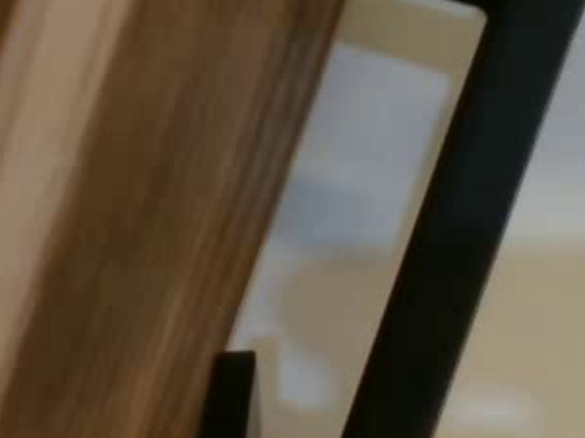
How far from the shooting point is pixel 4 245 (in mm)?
167

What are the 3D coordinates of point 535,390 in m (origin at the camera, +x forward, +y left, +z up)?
(0.265, -0.055, -0.039)

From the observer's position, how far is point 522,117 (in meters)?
0.20

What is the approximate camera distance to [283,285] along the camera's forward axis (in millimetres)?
283

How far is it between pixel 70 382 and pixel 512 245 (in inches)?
4.58

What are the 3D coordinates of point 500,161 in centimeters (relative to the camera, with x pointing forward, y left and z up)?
(20.0, -3.6, 1.0)

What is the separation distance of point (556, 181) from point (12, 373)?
14.1 cm

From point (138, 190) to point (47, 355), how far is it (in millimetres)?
30

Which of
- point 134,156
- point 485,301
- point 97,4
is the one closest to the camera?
point 97,4

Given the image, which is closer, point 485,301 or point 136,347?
point 136,347

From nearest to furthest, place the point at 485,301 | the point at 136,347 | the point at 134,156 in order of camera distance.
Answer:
the point at 134,156 → the point at 136,347 → the point at 485,301

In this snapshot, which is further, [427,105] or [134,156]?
[427,105]

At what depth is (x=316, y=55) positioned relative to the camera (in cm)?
26.9

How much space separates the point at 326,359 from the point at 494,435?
43 mm

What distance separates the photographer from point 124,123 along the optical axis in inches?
6.99

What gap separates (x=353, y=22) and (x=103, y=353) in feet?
0.38

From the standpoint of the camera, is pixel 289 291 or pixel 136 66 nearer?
pixel 136 66

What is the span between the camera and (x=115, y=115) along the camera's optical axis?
6.81 inches

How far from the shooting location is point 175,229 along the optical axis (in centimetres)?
21.6

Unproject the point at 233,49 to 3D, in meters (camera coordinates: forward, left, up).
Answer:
(0.211, 0.011, 0.031)

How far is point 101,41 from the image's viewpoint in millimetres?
162

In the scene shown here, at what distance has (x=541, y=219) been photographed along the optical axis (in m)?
0.27
